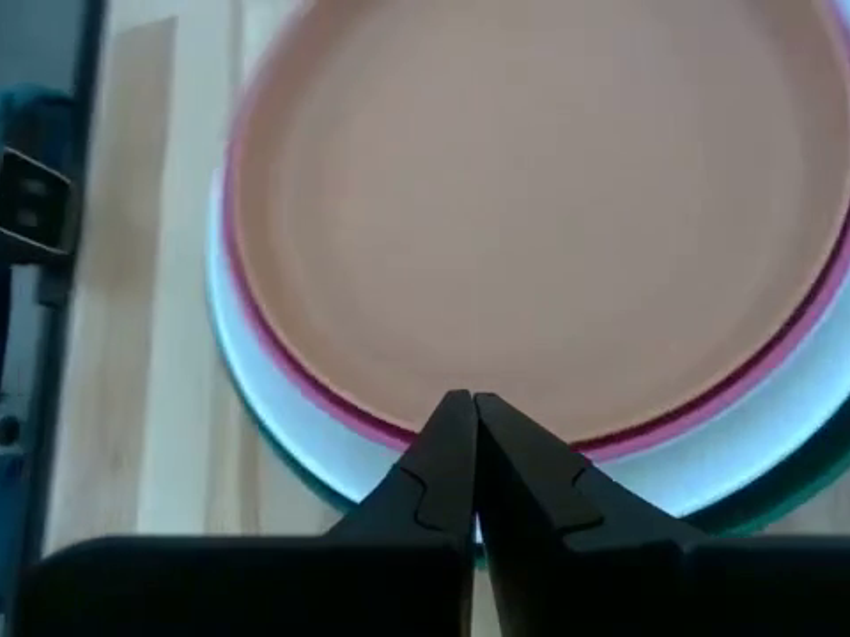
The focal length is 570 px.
sideways alignment to the white plate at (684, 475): Right 0.060 metres
the white plate up/down offset (gripper frame): Down 0.037 metres
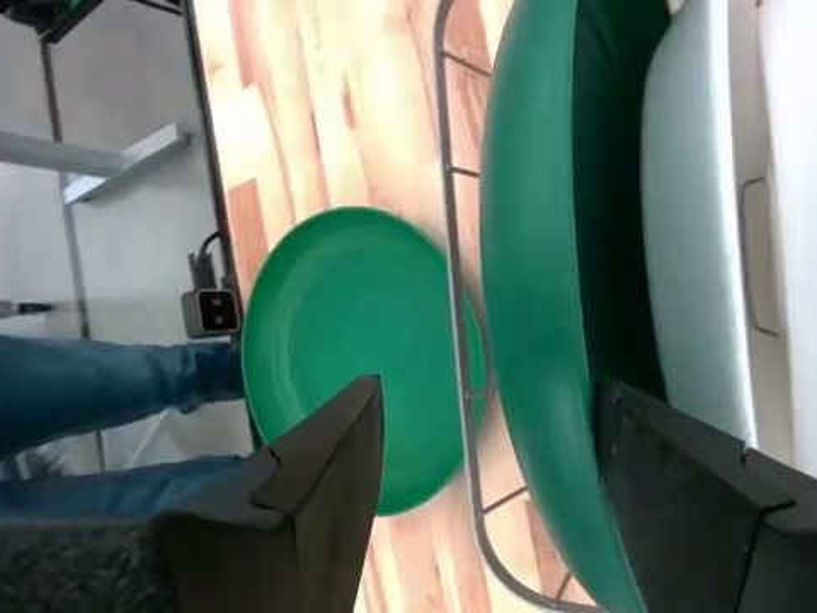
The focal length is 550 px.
sideways alignment to the dark green plate at (348, 309): Left 0.090 metres
